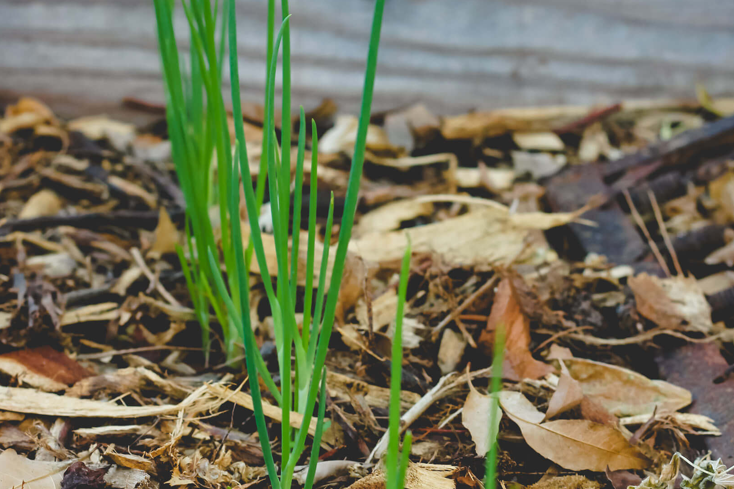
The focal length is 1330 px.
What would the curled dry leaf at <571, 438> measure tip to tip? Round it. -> Somewhere around 5 centimetres.
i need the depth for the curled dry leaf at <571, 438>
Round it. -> It's roughly 46 centimetres from the lens.
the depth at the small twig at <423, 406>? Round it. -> 48 centimetres.
